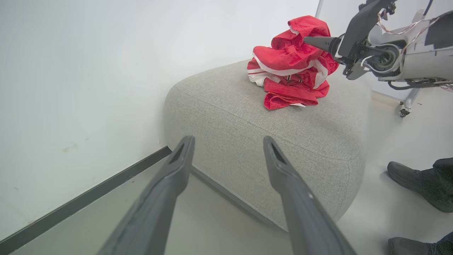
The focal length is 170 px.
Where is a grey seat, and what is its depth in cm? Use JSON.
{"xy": [254, 117], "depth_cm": 39.6}
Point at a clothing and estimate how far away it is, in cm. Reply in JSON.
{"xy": [293, 60], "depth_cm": 37.9}
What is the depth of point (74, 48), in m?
0.345
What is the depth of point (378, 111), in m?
1.263
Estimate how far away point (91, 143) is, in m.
0.456
